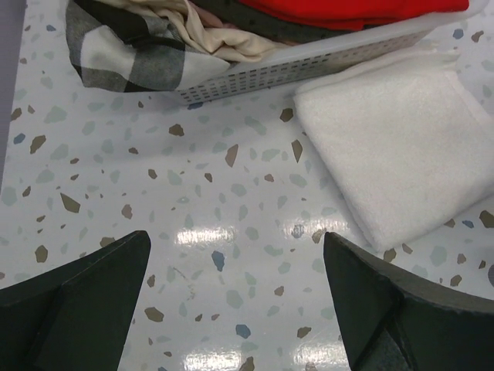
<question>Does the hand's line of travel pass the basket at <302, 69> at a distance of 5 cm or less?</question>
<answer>No.</answer>
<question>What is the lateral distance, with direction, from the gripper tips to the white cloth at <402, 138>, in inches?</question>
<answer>6.4 in to the right.</answer>
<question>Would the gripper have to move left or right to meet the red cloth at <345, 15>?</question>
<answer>Right.</answer>
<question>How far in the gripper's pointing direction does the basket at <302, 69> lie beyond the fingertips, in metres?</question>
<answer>0.218 m.</answer>
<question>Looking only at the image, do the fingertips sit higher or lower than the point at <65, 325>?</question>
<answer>Higher.</answer>
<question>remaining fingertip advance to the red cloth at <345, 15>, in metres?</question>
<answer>0.171 m.</answer>
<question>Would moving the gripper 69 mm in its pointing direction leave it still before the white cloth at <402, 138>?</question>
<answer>Yes.</answer>
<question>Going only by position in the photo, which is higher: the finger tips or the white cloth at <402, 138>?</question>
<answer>The white cloth at <402, 138>.</answer>
